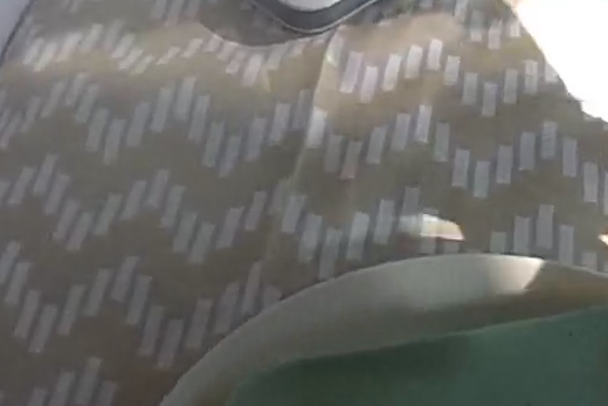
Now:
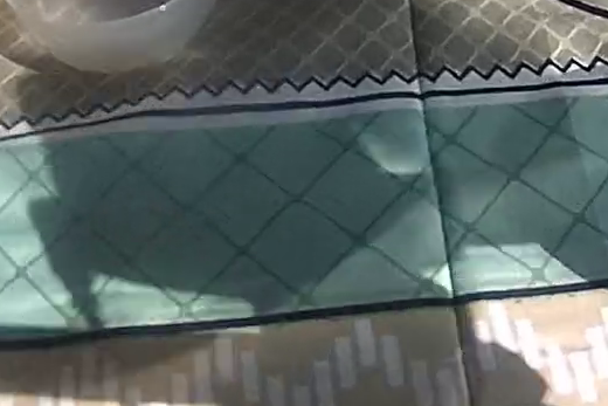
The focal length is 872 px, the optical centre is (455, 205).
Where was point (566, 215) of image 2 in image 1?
out of view
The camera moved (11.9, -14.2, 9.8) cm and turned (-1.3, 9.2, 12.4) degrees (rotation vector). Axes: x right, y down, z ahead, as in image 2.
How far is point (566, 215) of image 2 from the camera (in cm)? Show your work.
Match in image 1: out of view, so can't triangulate
Depth by eye ≈ 29.4 cm
